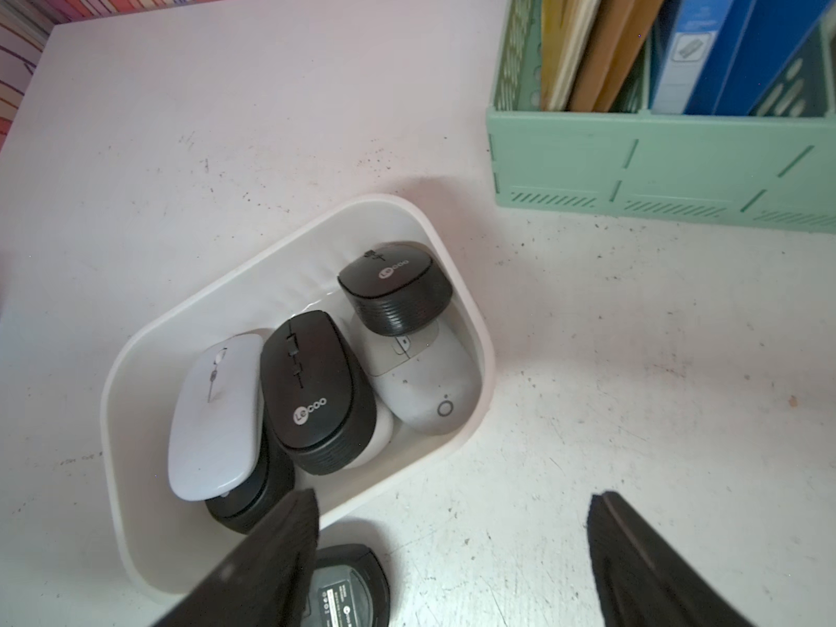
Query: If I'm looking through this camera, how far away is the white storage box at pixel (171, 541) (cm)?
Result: I'd estimate 22.4 cm.
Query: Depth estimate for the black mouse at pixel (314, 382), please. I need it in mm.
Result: The camera is 212 mm from the black mouse at pixel (314, 382).
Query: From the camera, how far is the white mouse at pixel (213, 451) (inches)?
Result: Estimated at 8.8 in.
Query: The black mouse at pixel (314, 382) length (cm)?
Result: close to 9.9 cm
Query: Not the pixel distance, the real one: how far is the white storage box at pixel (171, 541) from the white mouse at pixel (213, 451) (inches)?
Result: That's roughly 2.3 in.
